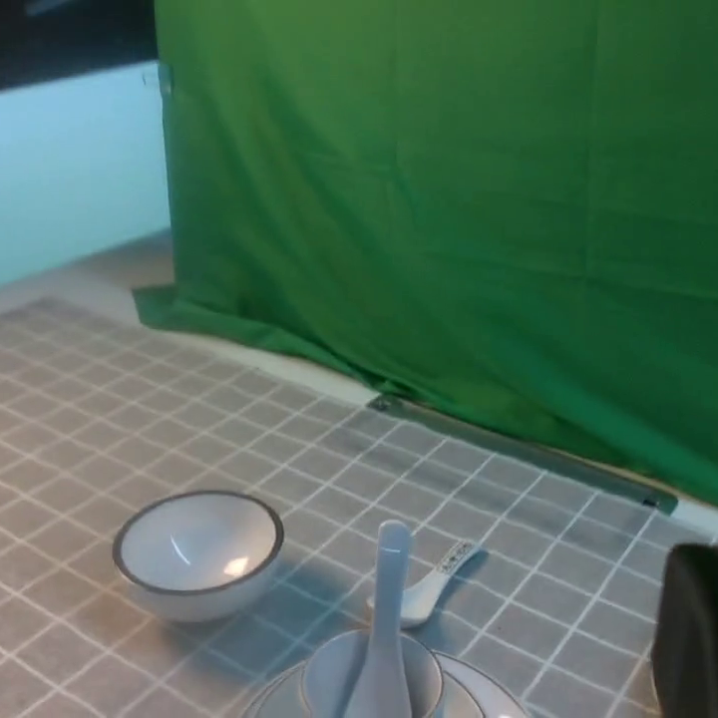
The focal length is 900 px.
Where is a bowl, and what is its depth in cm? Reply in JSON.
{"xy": [198, 541], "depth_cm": 64.9}
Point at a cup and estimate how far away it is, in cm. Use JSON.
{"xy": [331, 671], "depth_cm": 48.2}
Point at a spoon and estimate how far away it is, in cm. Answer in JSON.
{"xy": [380, 679], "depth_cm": 46.9}
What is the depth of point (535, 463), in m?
0.794
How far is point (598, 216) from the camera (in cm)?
72.6
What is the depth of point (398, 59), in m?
0.786
